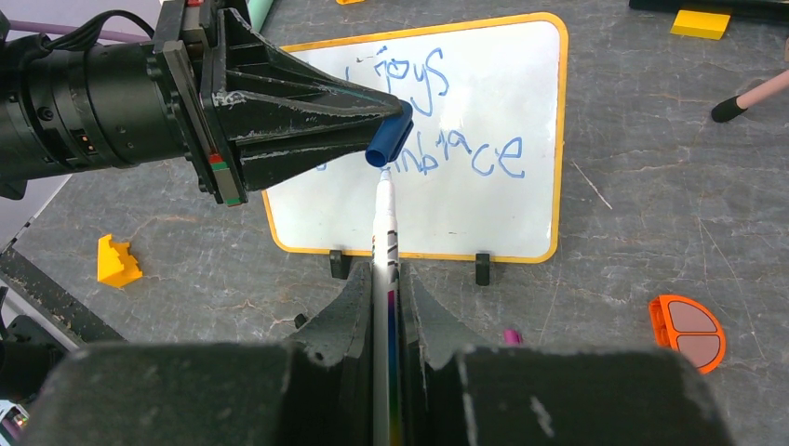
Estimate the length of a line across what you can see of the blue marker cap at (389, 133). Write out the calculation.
Actual span: about 1.5 cm
Endpoints: (379, 127), (405, 142)
Span in pixels = sqrt((405 - 379)^2 + (142 - 127)^2) = 30 px
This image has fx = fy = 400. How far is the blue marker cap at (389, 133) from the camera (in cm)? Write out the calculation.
Distance from the camera = focal length * actual span / span in pixels = 400 * 1.5 / 30 = 20.0 cm
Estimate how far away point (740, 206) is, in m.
0.370
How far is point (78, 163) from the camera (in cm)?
18.8
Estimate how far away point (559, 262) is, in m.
0.392
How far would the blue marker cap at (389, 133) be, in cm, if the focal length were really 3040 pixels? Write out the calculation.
Distance from the camera = focal length * actual span / span in pixels = 3040 * 1.5 / 30 = 152.0 cm
